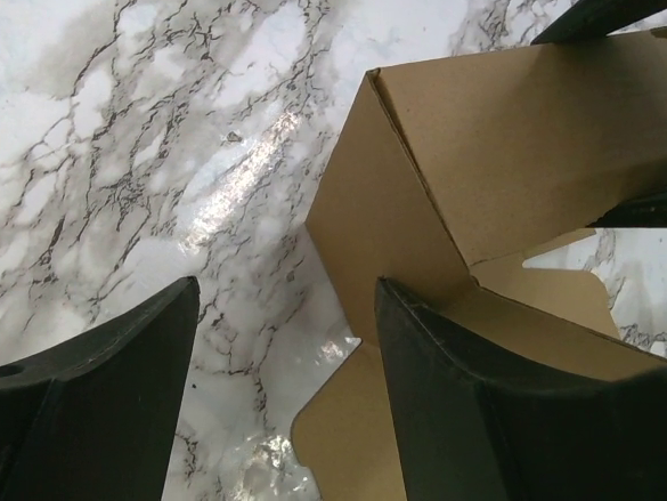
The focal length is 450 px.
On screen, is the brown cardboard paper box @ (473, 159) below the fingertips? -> no
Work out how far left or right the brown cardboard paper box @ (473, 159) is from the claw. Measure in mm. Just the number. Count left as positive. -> -51
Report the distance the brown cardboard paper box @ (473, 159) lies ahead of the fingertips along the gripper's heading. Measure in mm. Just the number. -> 9
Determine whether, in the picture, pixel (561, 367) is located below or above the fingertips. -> below
